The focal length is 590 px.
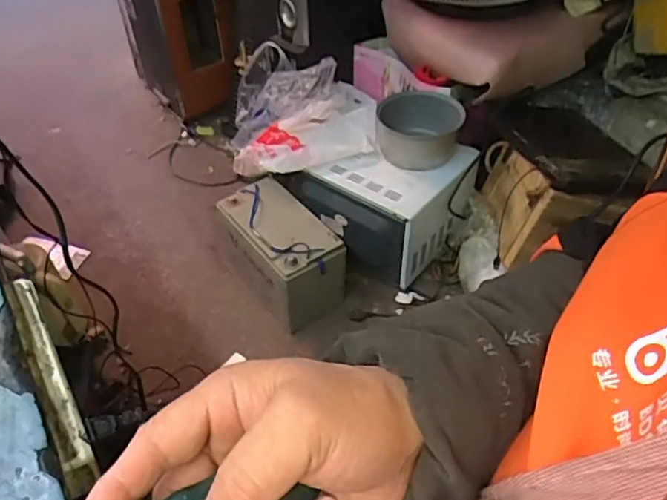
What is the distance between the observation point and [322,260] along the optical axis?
54.15 inches

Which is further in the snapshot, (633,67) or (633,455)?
(633,67)

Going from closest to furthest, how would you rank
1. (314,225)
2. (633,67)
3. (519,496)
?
1. (519,496)
2. (314,225)
3. (633,67)

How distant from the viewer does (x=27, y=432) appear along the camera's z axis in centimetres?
41.5

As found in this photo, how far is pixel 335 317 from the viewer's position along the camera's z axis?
148.1cm

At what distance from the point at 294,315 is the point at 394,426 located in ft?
3.888

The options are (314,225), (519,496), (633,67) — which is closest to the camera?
(519,496)

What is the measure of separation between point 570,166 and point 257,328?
0.843m

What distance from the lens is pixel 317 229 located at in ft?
4.718

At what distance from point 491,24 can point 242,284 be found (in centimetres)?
103.7

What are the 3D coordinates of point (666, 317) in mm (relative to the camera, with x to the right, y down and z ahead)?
(136, 28, 251)

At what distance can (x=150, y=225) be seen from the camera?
183.5cm

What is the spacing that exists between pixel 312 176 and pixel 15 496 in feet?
3.962

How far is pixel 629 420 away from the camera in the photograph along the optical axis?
0.245 metres

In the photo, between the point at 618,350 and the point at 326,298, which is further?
the point at 326,298

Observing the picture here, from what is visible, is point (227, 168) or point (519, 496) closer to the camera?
point (519, 496)

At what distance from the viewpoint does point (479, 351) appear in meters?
0.299

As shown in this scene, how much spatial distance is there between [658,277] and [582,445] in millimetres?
78

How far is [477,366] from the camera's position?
11.43 inches

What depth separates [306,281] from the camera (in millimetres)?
1368

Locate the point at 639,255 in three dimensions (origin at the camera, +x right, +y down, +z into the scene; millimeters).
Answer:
(138, 3, 277)

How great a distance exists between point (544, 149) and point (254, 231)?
689 mm

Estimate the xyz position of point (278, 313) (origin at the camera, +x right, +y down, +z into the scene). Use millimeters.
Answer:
(-146, 167, 1545)
